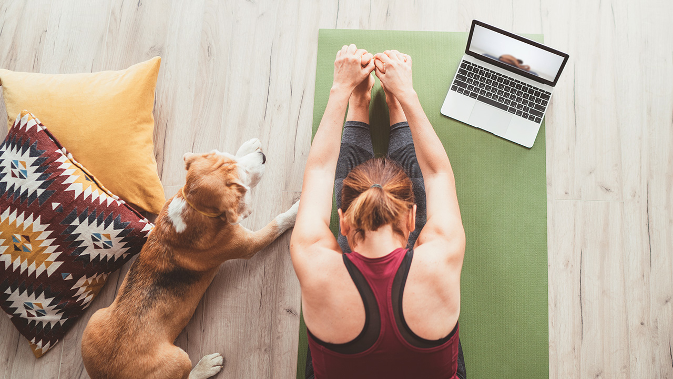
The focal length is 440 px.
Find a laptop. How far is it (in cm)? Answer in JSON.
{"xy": [504, 83], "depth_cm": 127.1}
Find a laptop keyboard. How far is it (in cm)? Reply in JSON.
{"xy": [500, 91], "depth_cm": 127.5}
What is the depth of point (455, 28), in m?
1.373
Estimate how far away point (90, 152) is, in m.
1.199
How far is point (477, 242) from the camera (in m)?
1.270
